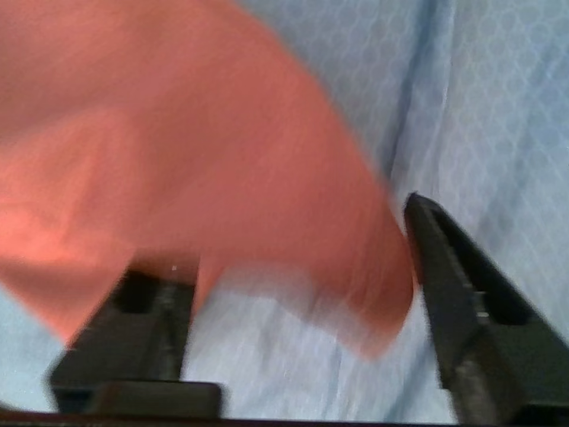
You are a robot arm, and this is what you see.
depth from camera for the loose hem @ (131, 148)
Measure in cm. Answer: 13.5 cm
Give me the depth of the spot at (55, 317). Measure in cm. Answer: 16.4 cm
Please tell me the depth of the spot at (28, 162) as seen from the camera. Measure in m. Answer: 0.142 m
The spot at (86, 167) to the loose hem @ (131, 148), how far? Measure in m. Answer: 0.021 m
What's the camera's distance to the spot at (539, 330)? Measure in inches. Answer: 3.0 in
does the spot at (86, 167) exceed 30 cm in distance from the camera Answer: No
